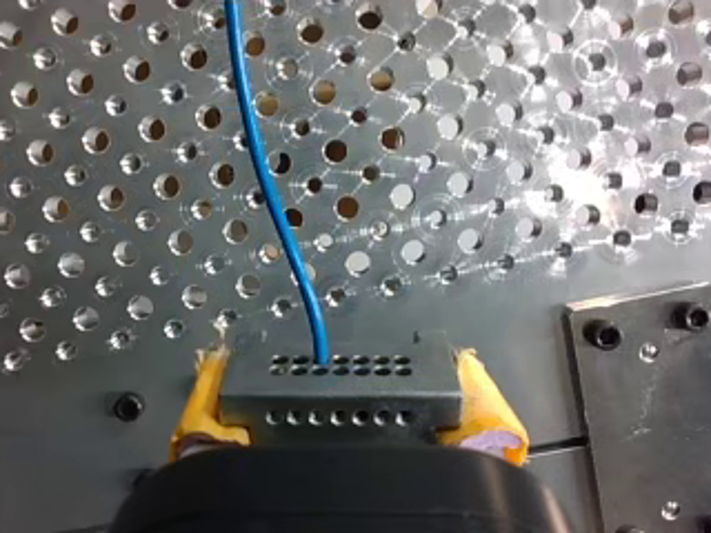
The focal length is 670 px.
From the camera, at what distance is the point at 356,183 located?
23.3 cm

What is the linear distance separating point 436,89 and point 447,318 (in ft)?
0.260

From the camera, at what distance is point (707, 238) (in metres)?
0.238

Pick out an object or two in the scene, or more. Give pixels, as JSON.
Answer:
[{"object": "thin blue cable", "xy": [272, 189]}, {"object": "black multi-hole connector", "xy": [338, 385]}]

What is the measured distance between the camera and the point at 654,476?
0.801 feet

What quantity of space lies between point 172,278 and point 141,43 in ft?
0.264

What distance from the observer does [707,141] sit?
0.233 meters

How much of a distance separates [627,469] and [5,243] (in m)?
0.237

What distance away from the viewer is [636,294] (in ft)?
0.785

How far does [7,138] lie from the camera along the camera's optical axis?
23.0 centimetres

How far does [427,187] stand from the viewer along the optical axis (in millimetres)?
234

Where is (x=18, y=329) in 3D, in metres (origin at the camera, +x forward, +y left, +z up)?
(0.238, 0.122, -0.023)

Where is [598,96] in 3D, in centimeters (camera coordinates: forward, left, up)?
(23.1, -8.2, 5.7)

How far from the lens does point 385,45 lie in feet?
0.747

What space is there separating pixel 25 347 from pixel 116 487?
62 mm
